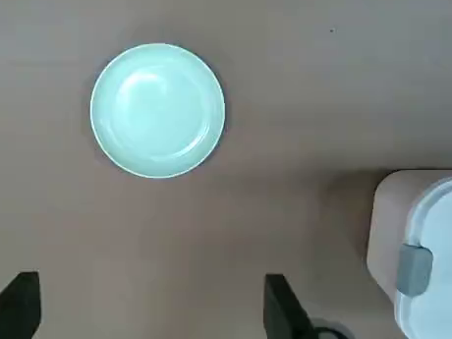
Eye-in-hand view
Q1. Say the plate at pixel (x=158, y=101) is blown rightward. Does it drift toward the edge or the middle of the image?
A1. the middle

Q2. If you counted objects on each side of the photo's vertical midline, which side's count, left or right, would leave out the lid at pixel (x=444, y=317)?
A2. left

